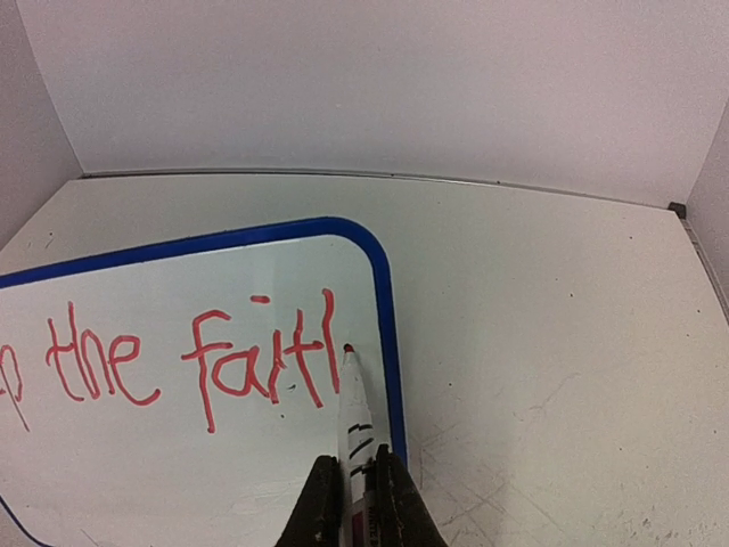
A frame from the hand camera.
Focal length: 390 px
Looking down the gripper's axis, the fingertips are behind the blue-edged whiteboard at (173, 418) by 1.8 inches.
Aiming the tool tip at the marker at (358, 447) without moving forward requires 0.1 inches left and 0.4 inches up.
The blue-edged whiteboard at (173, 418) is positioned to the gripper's left.
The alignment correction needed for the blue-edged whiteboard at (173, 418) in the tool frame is 3.2 inches left and 1.4 inches down.
